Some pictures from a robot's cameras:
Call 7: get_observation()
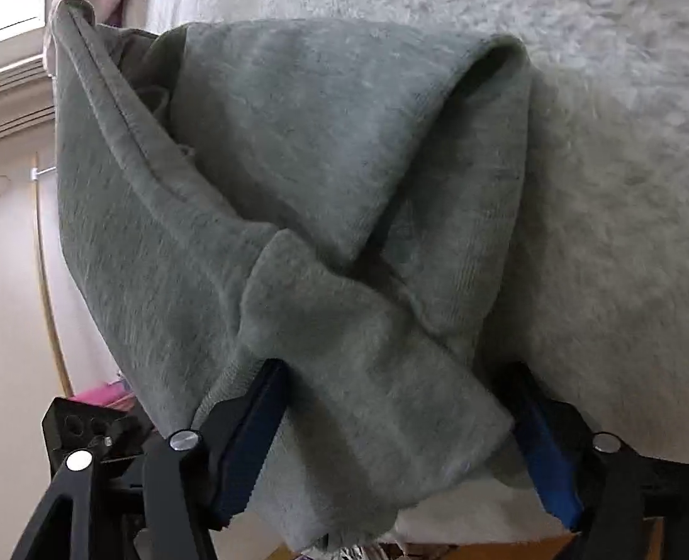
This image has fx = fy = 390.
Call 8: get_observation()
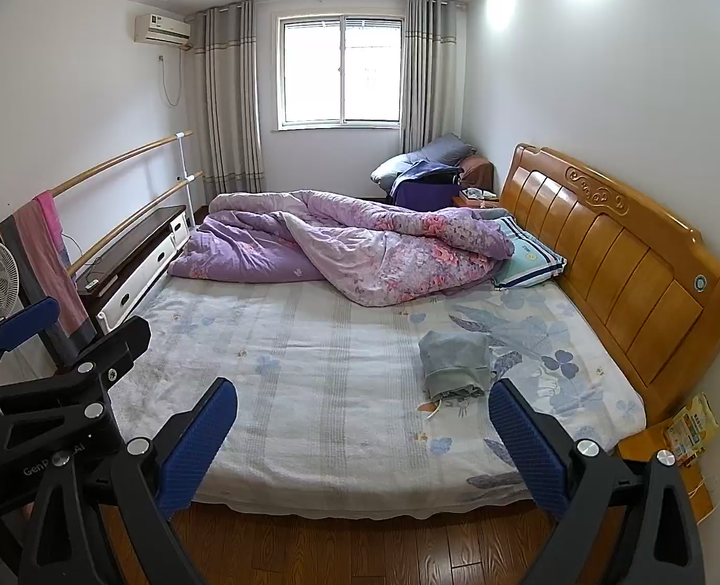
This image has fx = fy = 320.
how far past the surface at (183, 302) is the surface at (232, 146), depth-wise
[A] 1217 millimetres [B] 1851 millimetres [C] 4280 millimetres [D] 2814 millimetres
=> B
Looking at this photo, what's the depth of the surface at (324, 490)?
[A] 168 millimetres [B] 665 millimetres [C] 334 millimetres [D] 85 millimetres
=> B
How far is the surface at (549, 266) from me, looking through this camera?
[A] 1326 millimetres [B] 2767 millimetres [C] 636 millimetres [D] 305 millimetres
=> A
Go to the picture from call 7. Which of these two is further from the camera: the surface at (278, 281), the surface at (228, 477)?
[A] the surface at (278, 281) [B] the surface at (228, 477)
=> A
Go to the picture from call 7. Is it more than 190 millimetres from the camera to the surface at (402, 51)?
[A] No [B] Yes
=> A
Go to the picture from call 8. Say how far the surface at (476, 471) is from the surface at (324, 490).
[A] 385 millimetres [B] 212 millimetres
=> A
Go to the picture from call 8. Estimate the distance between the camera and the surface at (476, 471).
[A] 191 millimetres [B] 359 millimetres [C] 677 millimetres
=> C
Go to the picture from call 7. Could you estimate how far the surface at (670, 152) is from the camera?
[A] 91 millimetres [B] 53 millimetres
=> B
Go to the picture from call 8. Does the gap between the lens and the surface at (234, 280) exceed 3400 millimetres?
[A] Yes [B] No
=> B
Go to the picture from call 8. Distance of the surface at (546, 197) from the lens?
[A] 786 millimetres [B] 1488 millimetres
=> B
